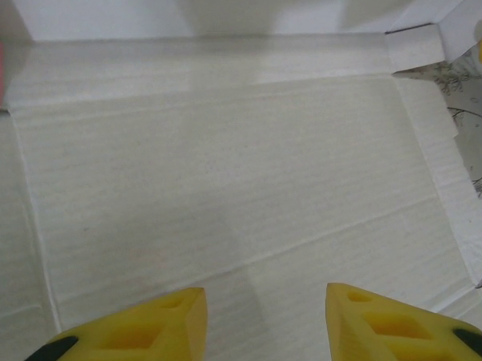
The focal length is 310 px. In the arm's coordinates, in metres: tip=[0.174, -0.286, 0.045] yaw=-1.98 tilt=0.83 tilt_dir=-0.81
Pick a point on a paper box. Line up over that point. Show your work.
Paper box: pixel (260, 169)
Going straight down, the gripper lands at: (232, 295)
Gap right in the picture ≈ 0.012 m
Gap up in the picture ≈ 0.053 m
Picture right, in the arm's axes = (cos(yaw), sin(yaw)) = (cos(-1.98), sin(-1.98)) = (-0.398, -0.917)
Picture up, in the arm's axes = (-sin(yaw), cos(yaw)) = (0.917, -0.398)
Move = gap right * picture right + gap up * picture up = 0.012 * (-0.398, -0.917) + 0.053 * (0.917, -0.398) = (0.044, -0.032) m
Target = tip + move = (0.174, -0.286) + (0.044, -0.032) = (0.218, -0.318) m
Length of the move = sqrt(0.044^2 + (-0.032)^2) = 0.054 m
Already lined up (within 0.02 m)? 0.054 >= 0.02, so no
